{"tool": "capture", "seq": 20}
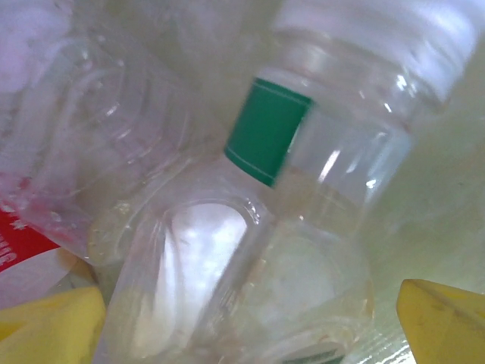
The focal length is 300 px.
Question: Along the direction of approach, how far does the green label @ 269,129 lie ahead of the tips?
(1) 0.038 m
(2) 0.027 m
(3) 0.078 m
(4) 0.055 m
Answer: (1)

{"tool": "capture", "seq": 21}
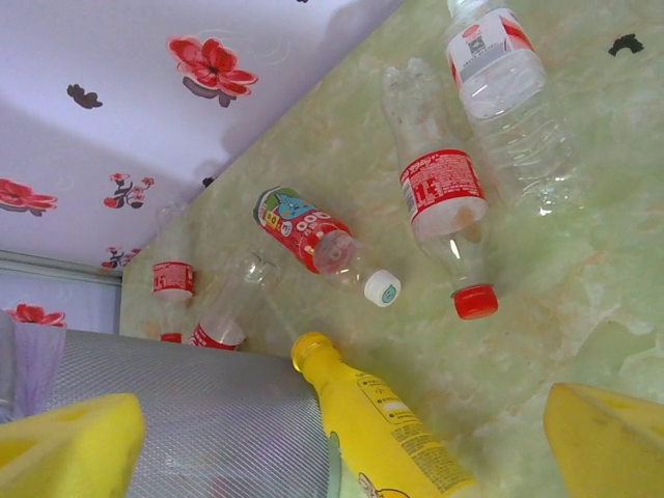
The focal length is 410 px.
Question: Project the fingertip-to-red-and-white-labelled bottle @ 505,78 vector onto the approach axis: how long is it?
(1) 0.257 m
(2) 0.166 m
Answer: (1)

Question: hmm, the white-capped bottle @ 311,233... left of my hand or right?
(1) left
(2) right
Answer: (1)

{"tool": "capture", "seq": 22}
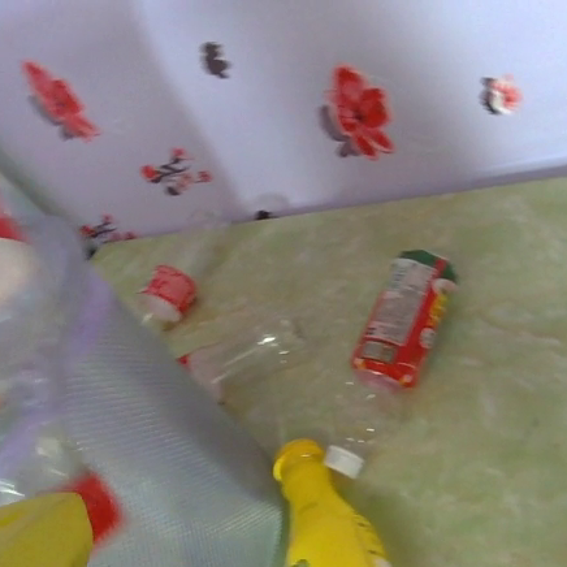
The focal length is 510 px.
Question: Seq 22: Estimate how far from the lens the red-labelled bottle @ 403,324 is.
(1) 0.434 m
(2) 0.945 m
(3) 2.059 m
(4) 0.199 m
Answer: (1)

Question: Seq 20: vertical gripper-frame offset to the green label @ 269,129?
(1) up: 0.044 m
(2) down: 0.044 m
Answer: (1)

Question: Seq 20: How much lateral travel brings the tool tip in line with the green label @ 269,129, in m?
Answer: Right: 0.007 m

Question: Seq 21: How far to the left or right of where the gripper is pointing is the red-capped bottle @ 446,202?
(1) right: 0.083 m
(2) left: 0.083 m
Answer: (1)

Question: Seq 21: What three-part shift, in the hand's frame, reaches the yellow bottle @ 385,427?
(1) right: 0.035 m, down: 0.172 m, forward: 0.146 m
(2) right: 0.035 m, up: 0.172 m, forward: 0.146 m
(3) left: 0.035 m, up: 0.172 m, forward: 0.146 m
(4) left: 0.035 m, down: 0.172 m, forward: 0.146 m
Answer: (1)

